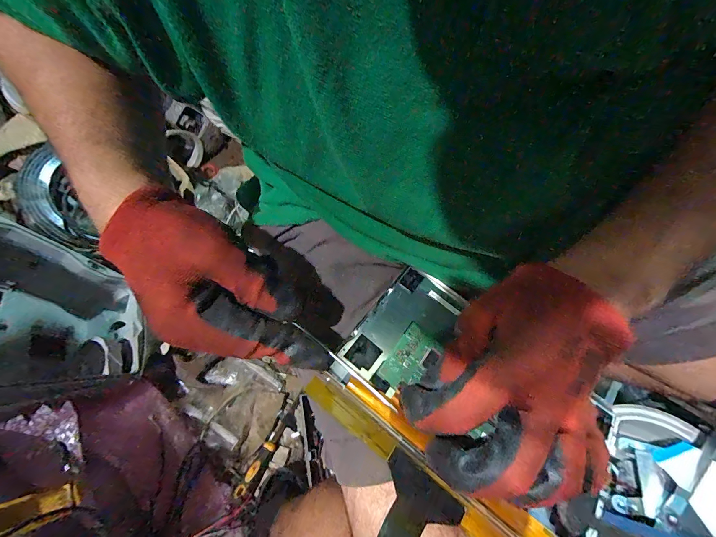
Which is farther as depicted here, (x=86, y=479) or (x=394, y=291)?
(x=86, y=479)

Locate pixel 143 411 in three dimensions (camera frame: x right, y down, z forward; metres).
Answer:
(-0.365, 0.244, 0.567)

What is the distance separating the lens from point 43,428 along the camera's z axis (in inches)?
16.80

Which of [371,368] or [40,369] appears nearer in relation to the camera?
[371,368]

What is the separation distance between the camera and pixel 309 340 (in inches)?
8.28

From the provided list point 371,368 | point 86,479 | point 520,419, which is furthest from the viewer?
point 86,479

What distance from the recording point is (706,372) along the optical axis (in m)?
0.342

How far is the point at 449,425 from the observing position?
180mm

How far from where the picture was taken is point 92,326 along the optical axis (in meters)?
0.623

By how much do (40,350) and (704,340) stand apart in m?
0.888

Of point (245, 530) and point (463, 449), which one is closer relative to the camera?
point (463, 449)

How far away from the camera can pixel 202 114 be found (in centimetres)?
91.6

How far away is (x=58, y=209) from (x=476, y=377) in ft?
2.700

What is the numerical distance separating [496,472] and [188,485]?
1.901 feet

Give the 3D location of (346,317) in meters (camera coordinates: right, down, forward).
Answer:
(-0.010, 0.039, 0.266)

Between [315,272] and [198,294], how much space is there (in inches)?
4.14

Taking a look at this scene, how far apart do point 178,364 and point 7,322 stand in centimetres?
26.3

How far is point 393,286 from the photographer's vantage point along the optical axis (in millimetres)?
272

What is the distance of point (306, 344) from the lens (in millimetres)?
209

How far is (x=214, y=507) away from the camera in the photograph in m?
0.570

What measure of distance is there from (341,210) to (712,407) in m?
0.407

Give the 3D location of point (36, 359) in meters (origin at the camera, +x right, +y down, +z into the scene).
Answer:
(-0.526, 0.149, 0.545)

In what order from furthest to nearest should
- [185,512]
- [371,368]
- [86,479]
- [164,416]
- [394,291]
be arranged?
[164,416] > [185,512] > [86,479] > [394,291] > [371,368]
